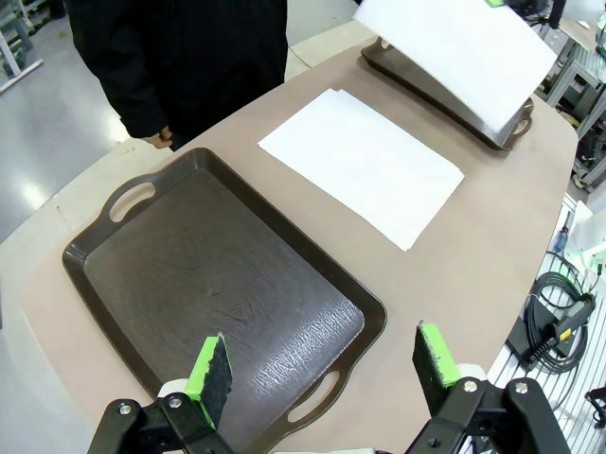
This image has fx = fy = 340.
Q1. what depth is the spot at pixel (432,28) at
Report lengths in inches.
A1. around 17 inches

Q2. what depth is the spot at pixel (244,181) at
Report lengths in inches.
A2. around 19 inches

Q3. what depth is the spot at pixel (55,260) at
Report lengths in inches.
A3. around 17 inches

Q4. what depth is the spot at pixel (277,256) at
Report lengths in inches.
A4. around 18 inches

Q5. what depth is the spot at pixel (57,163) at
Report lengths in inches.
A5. around 63 inches

